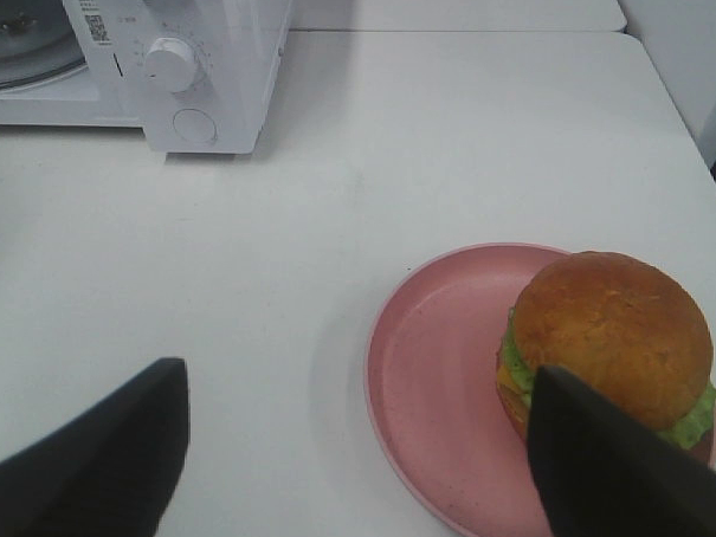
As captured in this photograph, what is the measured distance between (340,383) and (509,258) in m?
0.153

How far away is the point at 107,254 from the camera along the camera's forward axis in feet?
1.528

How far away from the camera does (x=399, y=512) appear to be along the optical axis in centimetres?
33.6

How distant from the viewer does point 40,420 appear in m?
0.380

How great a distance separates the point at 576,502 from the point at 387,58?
1.931 ft

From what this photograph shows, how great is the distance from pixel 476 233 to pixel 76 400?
0.305 meters

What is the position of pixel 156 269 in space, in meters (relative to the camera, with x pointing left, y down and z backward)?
(0.153, 0.000, -0.455)

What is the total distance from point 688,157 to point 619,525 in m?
0.509

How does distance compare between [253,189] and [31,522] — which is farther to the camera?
[253,189]

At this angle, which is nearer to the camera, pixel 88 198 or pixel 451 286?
pixel 451 286

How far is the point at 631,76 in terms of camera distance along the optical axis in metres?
0.592

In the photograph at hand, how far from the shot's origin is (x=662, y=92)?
571 millimetres

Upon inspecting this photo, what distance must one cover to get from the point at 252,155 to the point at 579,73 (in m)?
0.340

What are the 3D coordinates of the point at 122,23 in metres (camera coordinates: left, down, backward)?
(0.168, -0.175, -0.422)

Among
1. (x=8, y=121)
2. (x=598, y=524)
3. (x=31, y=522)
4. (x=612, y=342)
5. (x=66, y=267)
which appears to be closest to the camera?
(x=31, y=522)

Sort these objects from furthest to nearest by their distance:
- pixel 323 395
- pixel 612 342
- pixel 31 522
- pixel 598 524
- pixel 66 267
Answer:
pixel 66 267 → pixel 323 395 → pixel 612 342 → pixel 598 524 → pixel 31 522

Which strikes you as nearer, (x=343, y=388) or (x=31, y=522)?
(x=31, y=522)

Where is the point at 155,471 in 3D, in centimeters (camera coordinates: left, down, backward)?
(3.4, 3.4, -10.2)

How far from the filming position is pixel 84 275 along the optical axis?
45.3 cm

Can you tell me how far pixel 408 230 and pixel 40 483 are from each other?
16.13 inches

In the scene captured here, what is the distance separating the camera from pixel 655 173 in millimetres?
502

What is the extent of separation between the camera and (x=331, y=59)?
2.064ft

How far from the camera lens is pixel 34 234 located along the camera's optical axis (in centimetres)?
48.3
